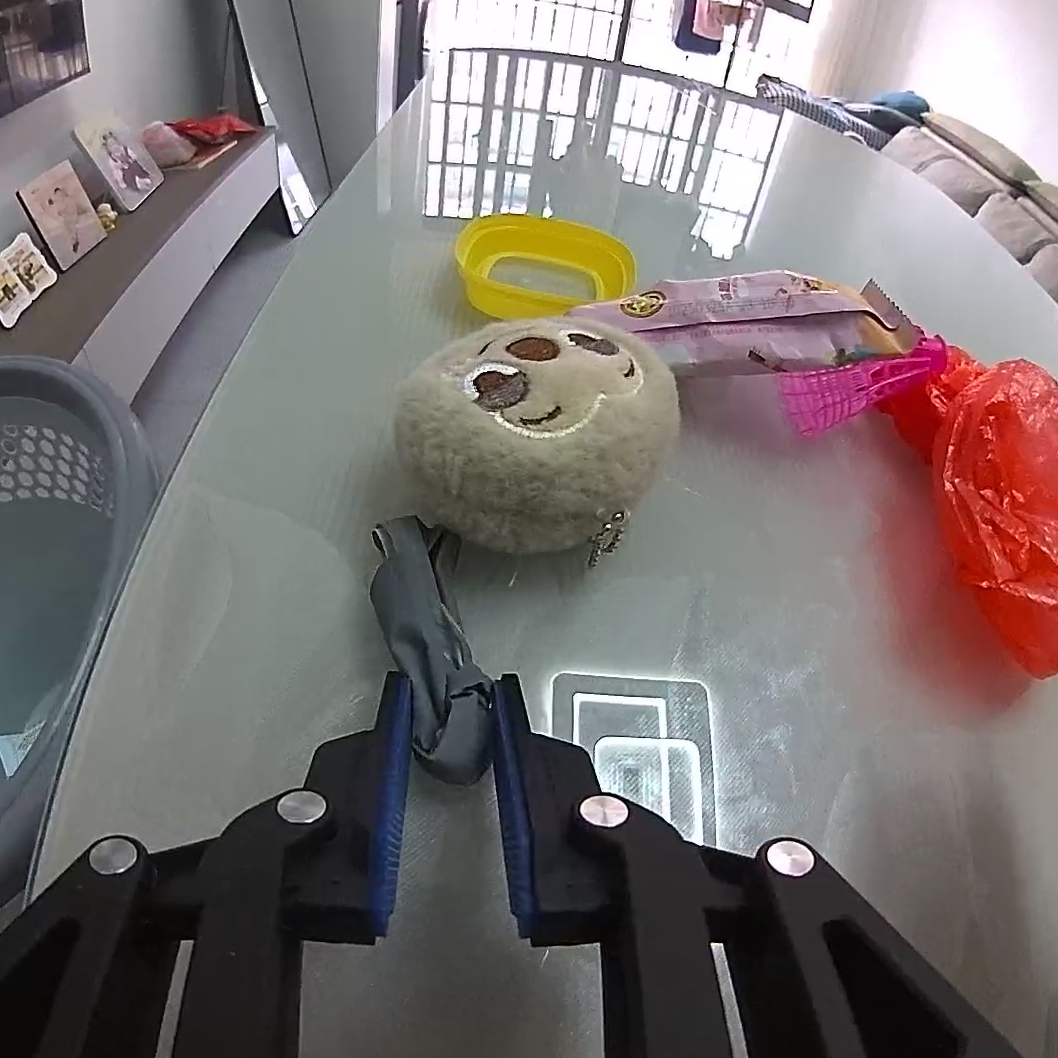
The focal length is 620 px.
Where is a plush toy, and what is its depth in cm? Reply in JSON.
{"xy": [537, 432], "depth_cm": 12.9}
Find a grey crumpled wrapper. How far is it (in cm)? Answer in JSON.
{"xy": [429, 638], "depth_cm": 12.8}
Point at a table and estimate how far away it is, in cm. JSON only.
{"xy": [290, 509], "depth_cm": 16.5}
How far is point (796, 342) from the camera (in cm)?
16.6
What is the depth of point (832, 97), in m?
2.55
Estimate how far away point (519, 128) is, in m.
0.41
